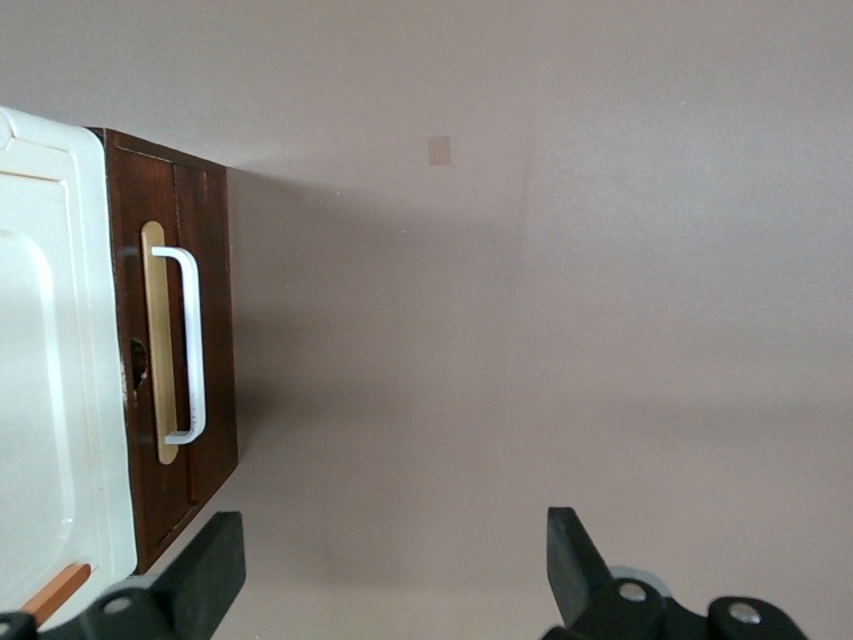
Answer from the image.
Question: Dragging a cursor across the photo from the right edge to the left edge, which would it pass first, the handle at (195, 344) or the copper bar at (56, 592)?
Answer: the handle

Question: Poking the copper bar at (56, 592) so it moves toward the image's vertical centre line: right or left side?
Answer: left

Question: Suppose a check flags an error unless the handle at (195, 344) sits right of the gripper from the camera's view. Would the check pass?
Answer: no

